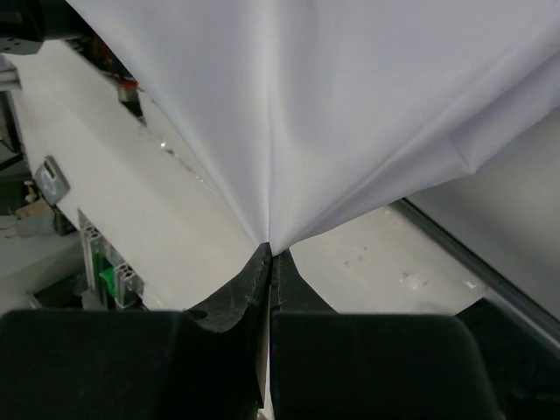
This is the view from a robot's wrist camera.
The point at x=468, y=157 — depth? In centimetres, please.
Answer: 18.9 centimetres
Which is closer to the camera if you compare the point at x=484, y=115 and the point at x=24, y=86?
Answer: the point at x=484, y=115
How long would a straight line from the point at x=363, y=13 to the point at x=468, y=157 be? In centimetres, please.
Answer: 10.4 centimetres
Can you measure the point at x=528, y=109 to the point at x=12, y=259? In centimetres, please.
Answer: 289.4 centimetres
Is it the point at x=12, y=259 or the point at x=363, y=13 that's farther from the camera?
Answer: the point at x=12, y=259
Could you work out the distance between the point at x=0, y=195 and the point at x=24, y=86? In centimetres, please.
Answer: 195.5 centimetres
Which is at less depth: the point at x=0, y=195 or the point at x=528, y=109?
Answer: the point at x=528, y=109
